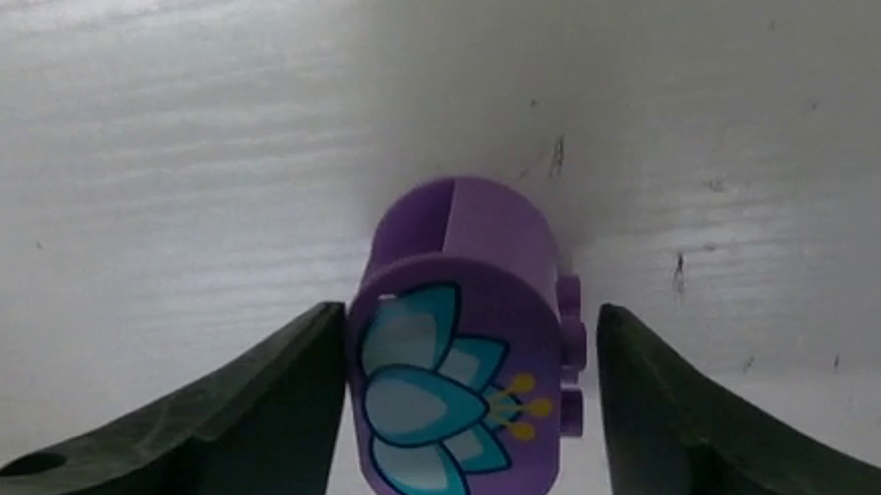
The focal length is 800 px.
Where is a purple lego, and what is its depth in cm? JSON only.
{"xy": [467, 335], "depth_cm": 13.8}
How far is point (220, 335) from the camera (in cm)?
17.8
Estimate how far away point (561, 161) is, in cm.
15.6
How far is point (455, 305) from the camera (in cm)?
13.5
